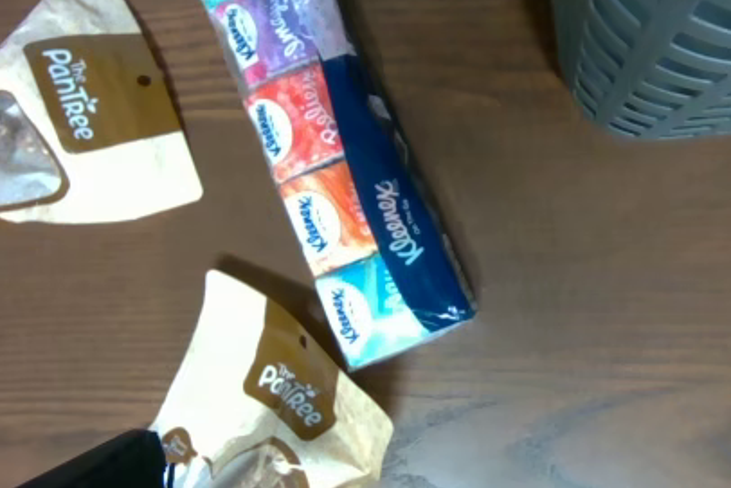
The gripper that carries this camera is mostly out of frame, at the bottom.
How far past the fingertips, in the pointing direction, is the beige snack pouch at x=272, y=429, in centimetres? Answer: 18.4 cm
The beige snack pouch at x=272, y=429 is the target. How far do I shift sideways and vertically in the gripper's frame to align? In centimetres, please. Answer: 9.7 cm to the left / 16.1 cm down
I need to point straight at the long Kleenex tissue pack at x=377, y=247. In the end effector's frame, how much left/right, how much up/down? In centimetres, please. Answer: 3.4 cm to the left / 5.7 cm down
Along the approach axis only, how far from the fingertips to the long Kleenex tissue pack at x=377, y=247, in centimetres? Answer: 20.6 cm
